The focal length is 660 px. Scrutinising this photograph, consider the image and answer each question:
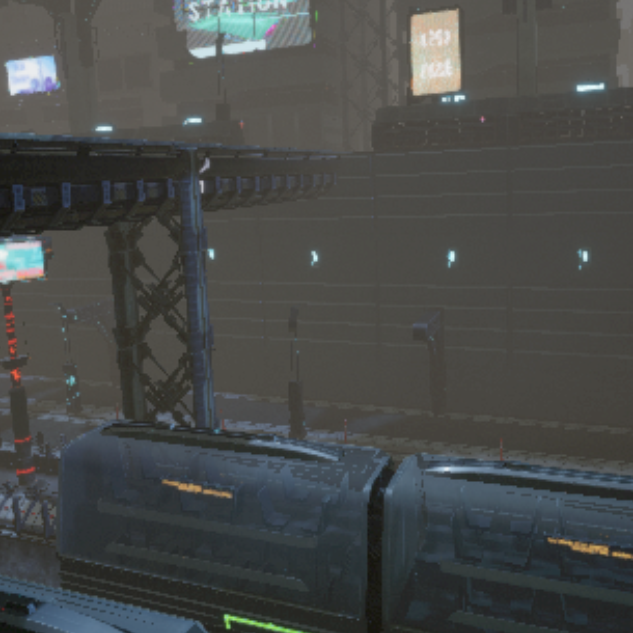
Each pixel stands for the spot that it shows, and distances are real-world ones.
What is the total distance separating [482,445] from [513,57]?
72.9 ft

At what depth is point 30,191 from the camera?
1346cm

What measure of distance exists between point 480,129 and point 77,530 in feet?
72.2

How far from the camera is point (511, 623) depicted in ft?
43.0

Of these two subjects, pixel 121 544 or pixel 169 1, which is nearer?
pixel 121 544

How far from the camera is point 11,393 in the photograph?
79.7ft

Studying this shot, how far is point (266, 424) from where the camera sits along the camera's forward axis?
30.7 metres

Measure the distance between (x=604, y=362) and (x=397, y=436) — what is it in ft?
30.3

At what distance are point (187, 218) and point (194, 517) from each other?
8195 millimetres

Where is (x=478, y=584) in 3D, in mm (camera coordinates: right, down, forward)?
(3713, 6075, 15782)

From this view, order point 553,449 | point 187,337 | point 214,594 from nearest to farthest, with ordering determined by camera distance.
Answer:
1. point 214,594
2. point 187,337
3. point 553,449

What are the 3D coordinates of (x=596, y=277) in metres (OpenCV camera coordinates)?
(11.68, -1.73, 27.67)

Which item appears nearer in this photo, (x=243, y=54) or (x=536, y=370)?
(x=536, y=370)

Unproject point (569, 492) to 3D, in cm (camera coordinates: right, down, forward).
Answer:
(484, 332, 1300)

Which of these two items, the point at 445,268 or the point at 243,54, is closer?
the point at 445,268

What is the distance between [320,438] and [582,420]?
11.3m

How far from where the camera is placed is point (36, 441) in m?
27.3

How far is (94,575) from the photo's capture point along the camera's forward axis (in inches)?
655

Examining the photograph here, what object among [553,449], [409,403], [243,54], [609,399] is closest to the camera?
[553,449]

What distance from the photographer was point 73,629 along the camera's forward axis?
9.27m

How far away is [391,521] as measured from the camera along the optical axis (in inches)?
544

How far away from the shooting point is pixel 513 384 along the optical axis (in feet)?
98.2

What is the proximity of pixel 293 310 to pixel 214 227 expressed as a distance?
8045mm
